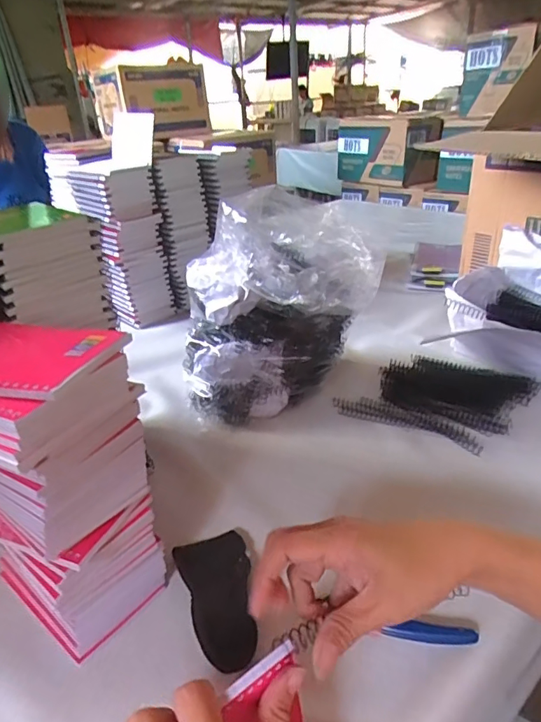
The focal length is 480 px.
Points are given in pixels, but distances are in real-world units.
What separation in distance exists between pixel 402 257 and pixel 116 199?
66.4cm

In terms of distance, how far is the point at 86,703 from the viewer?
0.329 m

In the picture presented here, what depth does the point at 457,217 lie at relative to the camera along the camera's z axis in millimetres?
1425

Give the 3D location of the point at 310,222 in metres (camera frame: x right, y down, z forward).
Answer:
(0.049, -0.169, 0.583)

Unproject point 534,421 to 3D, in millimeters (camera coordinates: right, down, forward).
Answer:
(307, 71, 557)

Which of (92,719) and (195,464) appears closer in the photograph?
(92,719)

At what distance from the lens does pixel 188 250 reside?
87.7 cm

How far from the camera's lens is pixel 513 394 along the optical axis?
1.991 ft

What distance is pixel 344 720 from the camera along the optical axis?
305mm

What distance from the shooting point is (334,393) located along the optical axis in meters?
0.633

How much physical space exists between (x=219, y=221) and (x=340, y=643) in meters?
0.393

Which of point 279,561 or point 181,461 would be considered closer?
point 279,561

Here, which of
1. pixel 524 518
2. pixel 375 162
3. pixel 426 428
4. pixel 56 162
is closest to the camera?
pixel 524 518

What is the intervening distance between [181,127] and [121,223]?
50.75 inches

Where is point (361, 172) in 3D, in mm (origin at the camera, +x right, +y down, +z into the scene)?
(429, -890, 2262)

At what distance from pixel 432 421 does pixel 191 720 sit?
41.5 centimetres

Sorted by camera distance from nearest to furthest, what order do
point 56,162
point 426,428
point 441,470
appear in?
point 441,470 < point 426,428 < point 56,162

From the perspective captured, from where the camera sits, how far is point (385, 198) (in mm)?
2232

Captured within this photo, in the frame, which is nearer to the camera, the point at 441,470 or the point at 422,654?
the point at 422,654

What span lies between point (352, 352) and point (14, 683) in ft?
1.835

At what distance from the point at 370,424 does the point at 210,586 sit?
27.8 centimetres

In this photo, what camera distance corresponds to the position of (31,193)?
1186 millimetres

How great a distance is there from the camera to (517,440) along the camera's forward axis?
530 millimetres
